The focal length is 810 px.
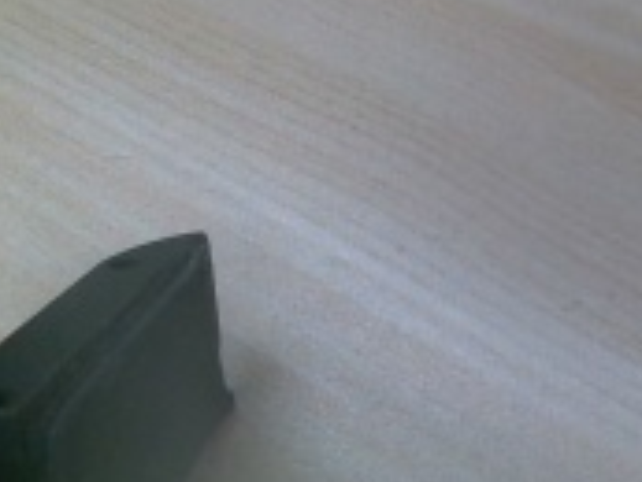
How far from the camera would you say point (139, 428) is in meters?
0.077

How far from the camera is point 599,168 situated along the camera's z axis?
11.4 centimetres

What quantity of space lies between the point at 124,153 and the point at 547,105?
64 millimetres

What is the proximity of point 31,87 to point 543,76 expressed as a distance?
80 mm

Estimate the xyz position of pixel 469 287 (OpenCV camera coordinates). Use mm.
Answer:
(21, 6, 110)

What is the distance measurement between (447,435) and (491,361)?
0.037 ft

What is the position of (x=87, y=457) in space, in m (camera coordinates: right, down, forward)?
(-0.018, 0.017, 0.069)

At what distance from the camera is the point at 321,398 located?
10.7 cm

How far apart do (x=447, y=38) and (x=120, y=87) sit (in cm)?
5.2

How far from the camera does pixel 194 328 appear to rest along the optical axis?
0.288ft

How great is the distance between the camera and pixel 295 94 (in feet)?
0.422

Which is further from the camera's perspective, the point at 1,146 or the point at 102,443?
the point at 1,146

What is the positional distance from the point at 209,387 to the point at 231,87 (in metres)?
0.053

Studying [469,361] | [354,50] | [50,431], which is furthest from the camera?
[354,50]

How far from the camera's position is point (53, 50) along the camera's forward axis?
140 millimetres

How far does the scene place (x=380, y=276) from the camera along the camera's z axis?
11.3 centimetres

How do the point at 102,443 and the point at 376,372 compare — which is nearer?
the point at 102,443

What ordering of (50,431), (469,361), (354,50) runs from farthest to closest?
(354,50) > (469,361) > (50,431)

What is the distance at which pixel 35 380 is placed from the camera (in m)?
0.068

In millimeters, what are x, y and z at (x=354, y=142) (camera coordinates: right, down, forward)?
(5, -15, 123)

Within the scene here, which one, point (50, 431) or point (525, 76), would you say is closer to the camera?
point (50, 431)

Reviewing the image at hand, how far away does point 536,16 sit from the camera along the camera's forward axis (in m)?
0.128
